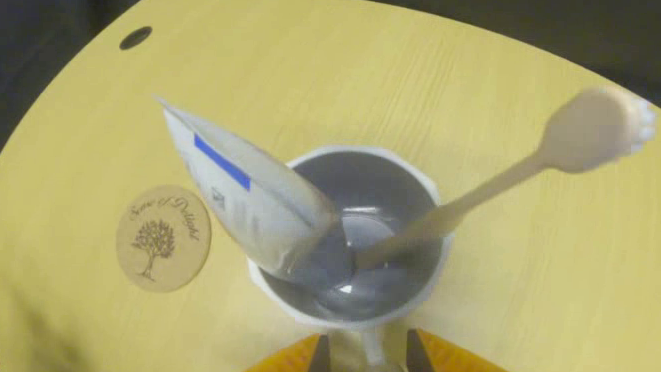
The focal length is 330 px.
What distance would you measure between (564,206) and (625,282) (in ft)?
0.30

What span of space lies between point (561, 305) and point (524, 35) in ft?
1.16

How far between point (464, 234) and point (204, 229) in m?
0.17

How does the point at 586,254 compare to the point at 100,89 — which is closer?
the point at 586,254

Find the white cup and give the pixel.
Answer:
(359,241)

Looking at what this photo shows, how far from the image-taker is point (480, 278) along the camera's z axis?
18.2 centimetres

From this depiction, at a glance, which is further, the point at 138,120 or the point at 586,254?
the point at 138,120

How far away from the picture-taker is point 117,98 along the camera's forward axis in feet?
0.96

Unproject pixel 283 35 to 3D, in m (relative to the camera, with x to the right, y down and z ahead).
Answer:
(-0.051, -0.181, 0.313)

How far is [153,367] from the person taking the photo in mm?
157

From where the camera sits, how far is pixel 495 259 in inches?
7.36

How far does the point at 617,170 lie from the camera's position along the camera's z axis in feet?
0.69

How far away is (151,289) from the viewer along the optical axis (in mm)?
184

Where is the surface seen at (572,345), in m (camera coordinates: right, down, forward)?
(0.162, 0.118, 0.151)

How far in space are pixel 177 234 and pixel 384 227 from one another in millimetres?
135

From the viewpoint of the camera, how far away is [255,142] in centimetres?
24.2

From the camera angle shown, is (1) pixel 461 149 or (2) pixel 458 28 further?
(2) pixel 458 28

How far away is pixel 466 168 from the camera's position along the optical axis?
21.5 cm

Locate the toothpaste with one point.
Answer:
[243, 186]
